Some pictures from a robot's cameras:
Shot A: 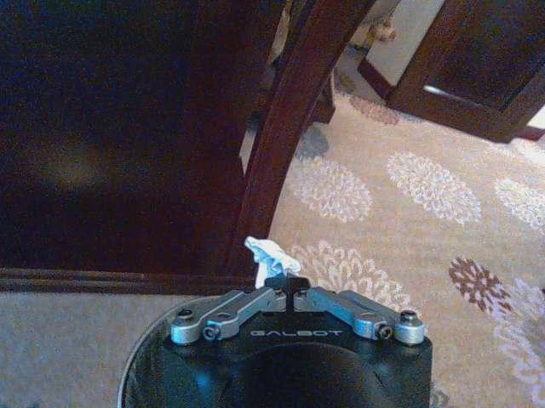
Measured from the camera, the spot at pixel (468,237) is 123 centimeters away.
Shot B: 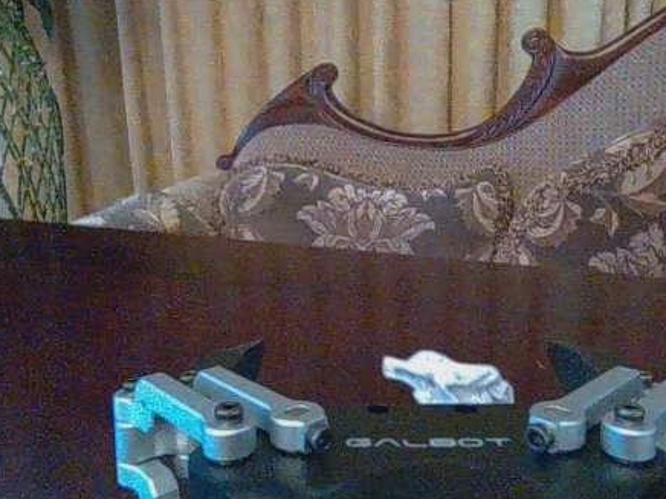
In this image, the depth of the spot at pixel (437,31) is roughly 194 centimeters.
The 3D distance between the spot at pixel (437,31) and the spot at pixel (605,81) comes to 75 centimeters.
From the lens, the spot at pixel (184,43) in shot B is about 232 centimeters away.
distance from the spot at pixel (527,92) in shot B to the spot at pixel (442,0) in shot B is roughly 65 centimeters
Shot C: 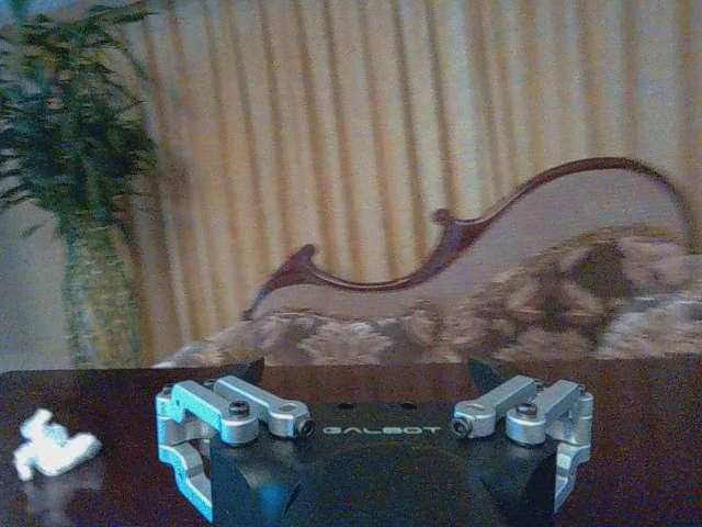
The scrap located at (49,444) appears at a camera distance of 36 centimeters.
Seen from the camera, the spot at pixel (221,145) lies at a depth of 241 centimeters.
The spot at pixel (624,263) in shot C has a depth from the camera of 120 centimeters.
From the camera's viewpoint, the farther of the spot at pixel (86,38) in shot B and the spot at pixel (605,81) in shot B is the spot at pixel (86,38) in shot B.
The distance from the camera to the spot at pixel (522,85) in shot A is 184 centimeters.
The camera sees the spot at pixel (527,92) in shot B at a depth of 144 centimeters.
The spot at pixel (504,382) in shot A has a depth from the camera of 83 centimeters.
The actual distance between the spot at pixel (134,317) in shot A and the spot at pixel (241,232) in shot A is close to 29 centimeters.
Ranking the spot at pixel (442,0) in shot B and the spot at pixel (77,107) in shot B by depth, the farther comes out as the spot at pixel (77,107) in shot B.
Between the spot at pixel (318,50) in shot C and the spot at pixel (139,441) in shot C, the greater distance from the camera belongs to the spot at pixel (318,50) in shot C.
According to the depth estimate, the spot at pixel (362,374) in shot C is 49 centimeters from the camera.
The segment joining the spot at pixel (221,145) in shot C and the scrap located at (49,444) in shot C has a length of 226 centimeters.
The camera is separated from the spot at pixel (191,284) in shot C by 258 centimeters.
